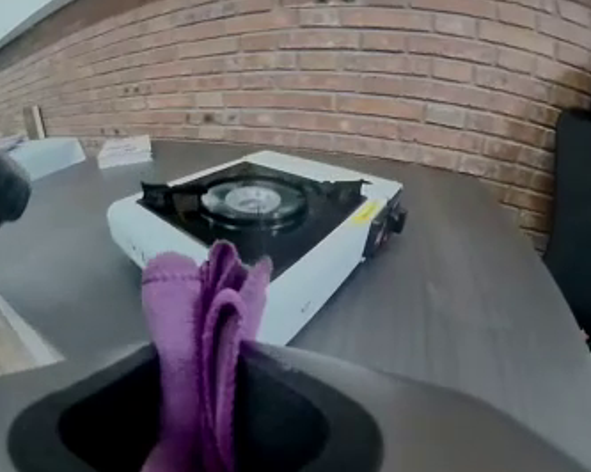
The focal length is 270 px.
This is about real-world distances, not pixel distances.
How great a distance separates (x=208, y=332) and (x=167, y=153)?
0.827 meters

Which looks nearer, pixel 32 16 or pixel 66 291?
pixel 66 291

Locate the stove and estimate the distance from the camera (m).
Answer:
(254, 217), 0.278 m

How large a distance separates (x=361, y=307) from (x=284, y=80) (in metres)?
0.710

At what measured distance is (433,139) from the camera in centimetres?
75.3

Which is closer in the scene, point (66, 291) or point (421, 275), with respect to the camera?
point (66, 291)

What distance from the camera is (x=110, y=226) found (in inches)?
11.22

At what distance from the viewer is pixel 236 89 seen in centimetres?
79.6

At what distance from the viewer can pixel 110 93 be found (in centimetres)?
88.4

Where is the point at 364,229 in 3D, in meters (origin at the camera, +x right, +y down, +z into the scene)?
(0.077, -0.006, 0.310)

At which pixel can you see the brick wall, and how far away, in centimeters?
[378,31], 64.1 centimeters

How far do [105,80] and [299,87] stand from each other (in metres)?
0.869

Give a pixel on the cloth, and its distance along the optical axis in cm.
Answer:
(201, 348), 8.8 cm

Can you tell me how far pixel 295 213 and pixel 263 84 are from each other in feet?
2.171

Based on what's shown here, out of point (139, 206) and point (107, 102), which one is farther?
point (107, 102)

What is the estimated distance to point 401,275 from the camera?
0.365 metres

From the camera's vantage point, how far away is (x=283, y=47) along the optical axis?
706mm

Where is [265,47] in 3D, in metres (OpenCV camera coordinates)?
(-0.055, -0.570, 0.713)

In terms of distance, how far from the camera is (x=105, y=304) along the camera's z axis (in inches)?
9.85

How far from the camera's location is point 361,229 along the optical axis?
0.977 ft
